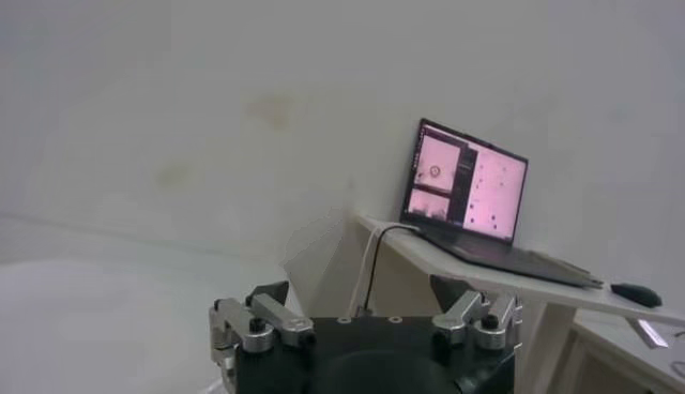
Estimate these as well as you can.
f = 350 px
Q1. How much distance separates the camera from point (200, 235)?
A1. Maybe 73 centimeters.

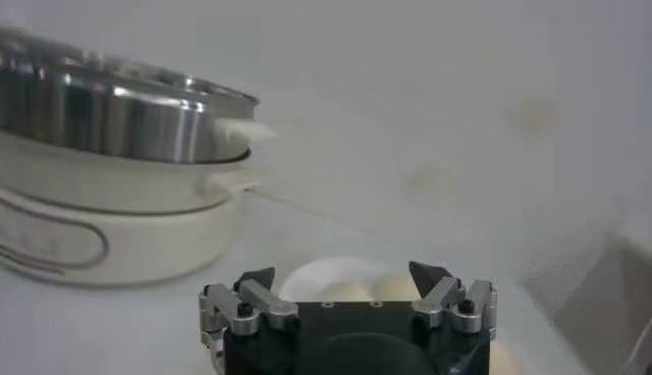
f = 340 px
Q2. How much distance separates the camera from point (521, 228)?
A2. Maybe 64 centimeters.

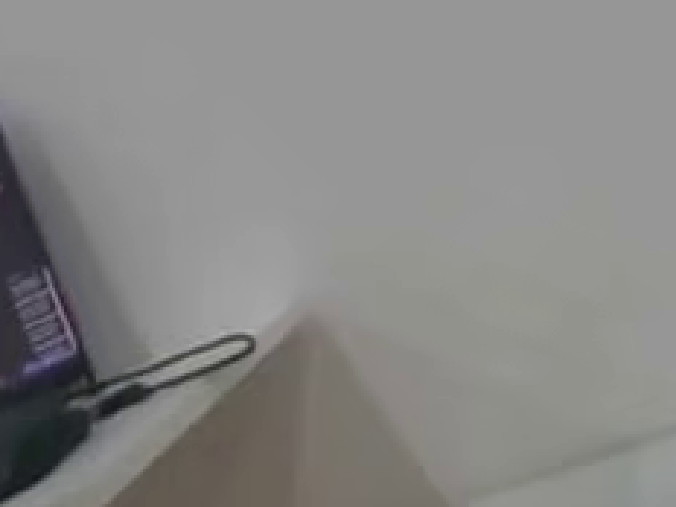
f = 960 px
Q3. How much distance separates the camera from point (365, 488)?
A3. Maybe 80 centimeters.

